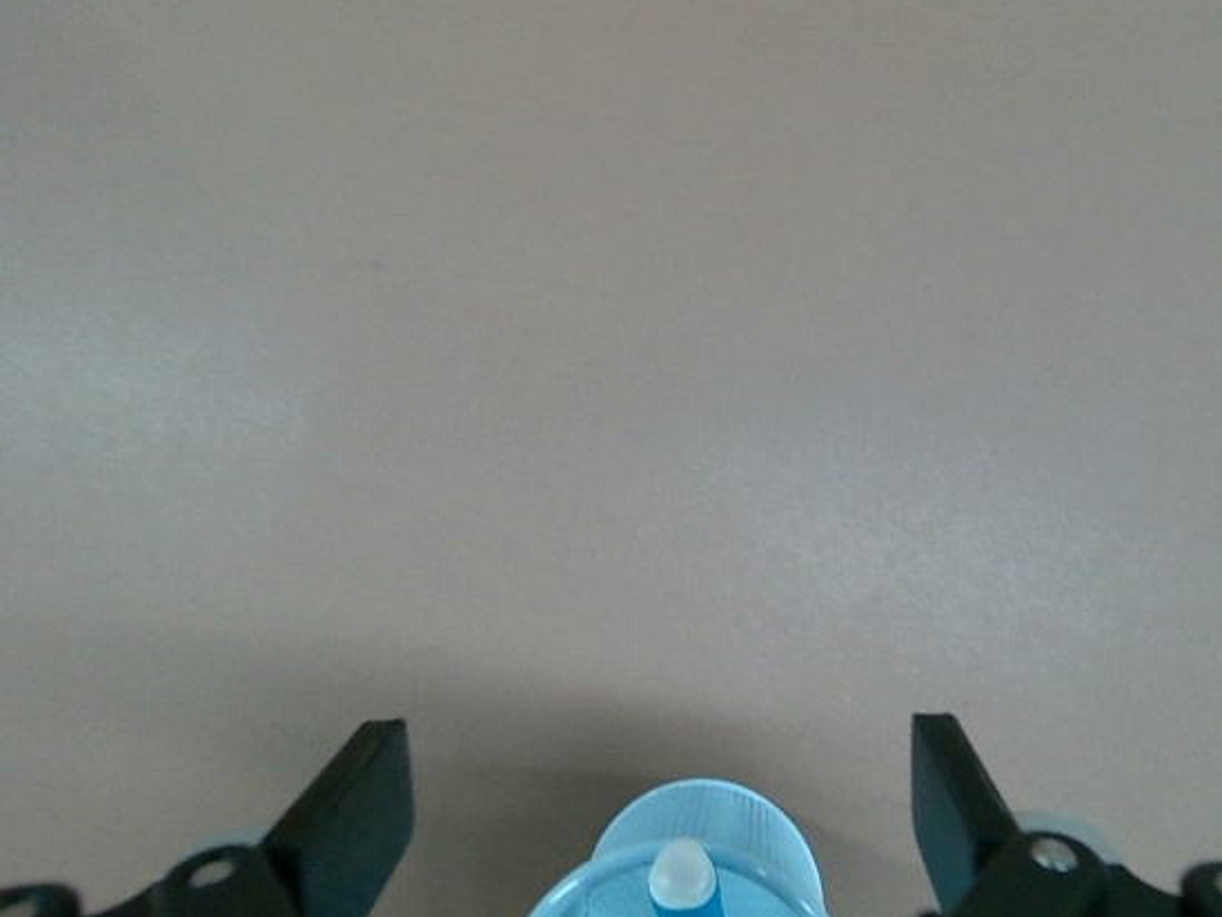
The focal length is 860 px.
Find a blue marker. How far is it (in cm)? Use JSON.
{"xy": [684, 893], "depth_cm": 18.7}
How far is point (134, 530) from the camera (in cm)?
32.7
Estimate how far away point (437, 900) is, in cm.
29.1
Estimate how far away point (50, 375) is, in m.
0.344
